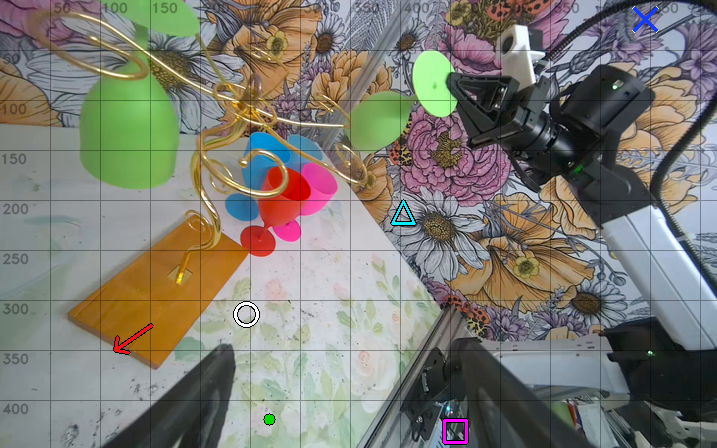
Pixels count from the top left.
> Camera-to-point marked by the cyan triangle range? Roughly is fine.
35 inches
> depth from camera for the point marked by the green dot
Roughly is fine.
15 inches
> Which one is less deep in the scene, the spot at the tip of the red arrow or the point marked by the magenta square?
the spot at the tip of the red arrow
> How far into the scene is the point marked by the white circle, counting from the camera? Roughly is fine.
17 inches
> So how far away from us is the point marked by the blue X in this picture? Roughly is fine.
20 inches
